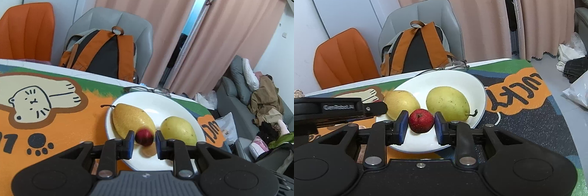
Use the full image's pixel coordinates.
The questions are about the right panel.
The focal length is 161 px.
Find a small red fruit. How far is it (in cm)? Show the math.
Position in the image: (421, 120)
Edge pixels: (411, 130), (429, 112)
Size in pixels = sqrt((429 - 411)^2 + (130 - 112)^2) = 25 px
Actual size: about 2.1 cm
Depth = focal length * actual size / size in pixels = 161 * 2.1 / 25 = 13.5 cm
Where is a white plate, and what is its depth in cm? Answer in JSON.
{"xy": [459, 75], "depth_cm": 33.0}
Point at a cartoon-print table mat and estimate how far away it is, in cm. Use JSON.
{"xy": [524, 116], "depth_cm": 22.7}
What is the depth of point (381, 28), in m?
1.07
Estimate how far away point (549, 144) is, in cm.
16.4
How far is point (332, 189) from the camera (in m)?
0.04
